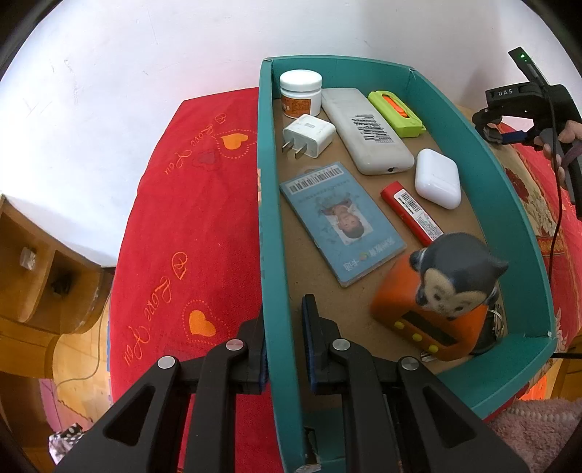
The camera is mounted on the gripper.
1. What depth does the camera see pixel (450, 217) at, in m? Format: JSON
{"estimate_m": 0.15}
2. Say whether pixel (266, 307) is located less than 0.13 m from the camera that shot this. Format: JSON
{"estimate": true}
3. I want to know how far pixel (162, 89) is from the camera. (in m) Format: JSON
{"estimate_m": 0.21}
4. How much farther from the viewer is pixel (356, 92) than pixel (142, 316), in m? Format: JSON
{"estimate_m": 0.07}
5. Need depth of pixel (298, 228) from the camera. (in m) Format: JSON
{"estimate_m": 0.15}
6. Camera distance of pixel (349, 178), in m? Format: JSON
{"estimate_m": 0.16}
